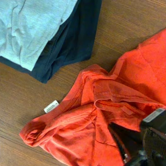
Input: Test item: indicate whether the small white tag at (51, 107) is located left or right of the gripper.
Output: Left
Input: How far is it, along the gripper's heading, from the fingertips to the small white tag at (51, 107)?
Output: Around 18.9 cm
